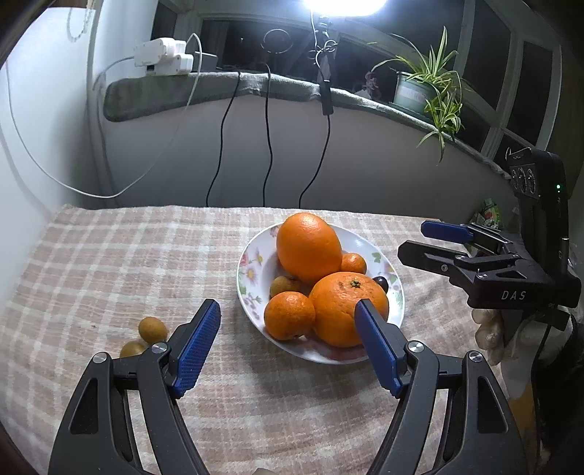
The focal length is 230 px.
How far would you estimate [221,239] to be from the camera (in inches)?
10.99

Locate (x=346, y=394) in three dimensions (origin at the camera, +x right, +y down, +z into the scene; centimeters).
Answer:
(5.1, 13.3, 16.0)

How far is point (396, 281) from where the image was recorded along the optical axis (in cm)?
23.5

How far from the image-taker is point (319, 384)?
0.544ft

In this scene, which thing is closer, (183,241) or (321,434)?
(321,434)

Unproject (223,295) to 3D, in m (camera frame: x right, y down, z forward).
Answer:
(-0.066, 0.054, 0.221)

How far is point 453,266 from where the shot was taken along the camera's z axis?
0.117 meters

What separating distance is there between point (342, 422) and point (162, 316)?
191 mm

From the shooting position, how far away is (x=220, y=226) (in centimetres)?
29.7

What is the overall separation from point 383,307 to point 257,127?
36.9 cm

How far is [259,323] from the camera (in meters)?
0.172

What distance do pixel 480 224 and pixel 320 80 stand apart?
759mm

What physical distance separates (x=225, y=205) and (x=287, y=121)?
0.735ft

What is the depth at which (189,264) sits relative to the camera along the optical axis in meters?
0.240

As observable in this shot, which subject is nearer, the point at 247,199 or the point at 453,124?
the point at 453,124

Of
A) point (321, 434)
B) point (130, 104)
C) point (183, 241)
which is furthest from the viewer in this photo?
point (130, 104)

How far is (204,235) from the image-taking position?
0.279m

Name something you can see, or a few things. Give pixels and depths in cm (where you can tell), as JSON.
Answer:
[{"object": "brown fruit", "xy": [282, 285]}, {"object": "potted plant", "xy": [426, 87], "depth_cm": 37.4}, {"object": "power strip", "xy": [163, 54]}, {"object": "checked cloth", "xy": [127, 263], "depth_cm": 21.7}, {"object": "white floral plate", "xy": [252, 255], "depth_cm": 22.9}, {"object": "padded sill", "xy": [219, 87], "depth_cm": 31.5}]
